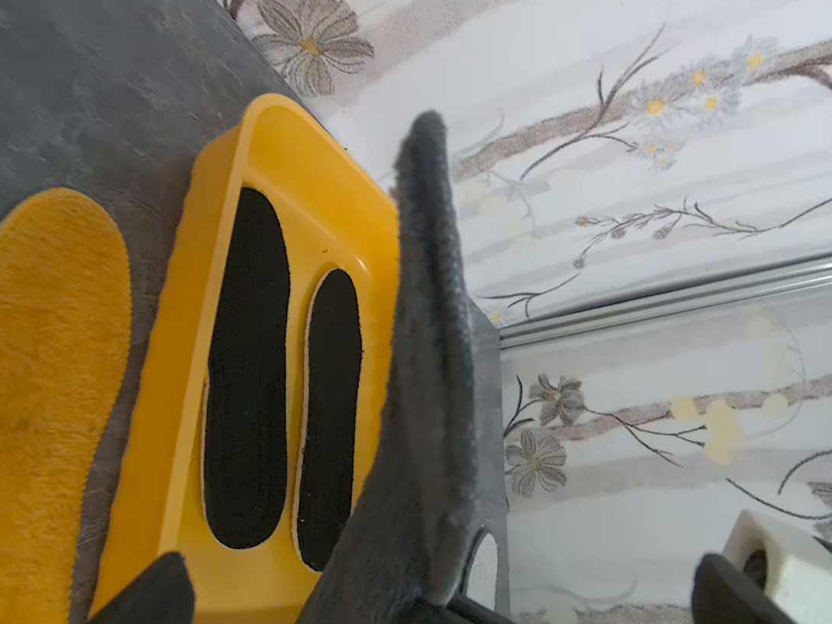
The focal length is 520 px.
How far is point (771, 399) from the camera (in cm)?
77.5
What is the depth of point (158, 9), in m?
0.359
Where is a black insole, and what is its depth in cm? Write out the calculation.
Position in the image: (247, 346)
Edges: (242, 548), (256, 191)
Size in pixels = sqrt((256 - 242)**2 + (548 - 191)**2) = 357 px
Physical size ~ 22.9 cm
Distance = focal length * physical size / size in pixels = 520 * 22.9 / 357 = 33.4 cm
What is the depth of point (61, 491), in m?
0.239
